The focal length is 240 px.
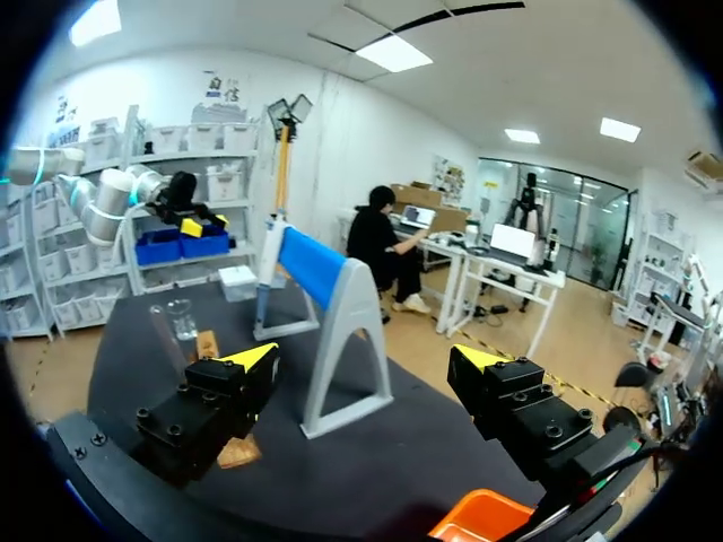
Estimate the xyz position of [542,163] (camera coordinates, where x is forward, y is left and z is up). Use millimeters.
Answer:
(3958, -4005, 2294)

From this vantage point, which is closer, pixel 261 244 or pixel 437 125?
pixel 261 244

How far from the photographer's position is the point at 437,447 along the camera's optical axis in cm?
27.7

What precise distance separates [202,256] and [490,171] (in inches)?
237.33

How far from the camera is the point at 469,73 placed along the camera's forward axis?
6.220 feet

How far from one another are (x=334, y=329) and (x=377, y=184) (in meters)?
3.270

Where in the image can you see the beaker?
[182, 320]

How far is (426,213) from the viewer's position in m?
2.189

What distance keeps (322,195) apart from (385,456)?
277.7 centimetres

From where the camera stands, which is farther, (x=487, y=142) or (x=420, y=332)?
(x=487, y=142)

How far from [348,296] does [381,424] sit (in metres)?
0.245

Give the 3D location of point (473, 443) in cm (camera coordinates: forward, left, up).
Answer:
(27.5, -17.4, -29.0)

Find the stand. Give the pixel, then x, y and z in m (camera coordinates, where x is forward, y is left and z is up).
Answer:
[311,260], at (0.320, 0.075, 0.005)

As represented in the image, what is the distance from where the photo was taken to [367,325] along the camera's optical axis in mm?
278

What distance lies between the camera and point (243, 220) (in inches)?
88.52

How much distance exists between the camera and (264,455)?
0.779 ft

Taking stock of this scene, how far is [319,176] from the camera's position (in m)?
2.645

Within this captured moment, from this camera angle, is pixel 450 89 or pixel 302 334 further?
pixel 450 89

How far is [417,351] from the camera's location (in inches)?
66.95
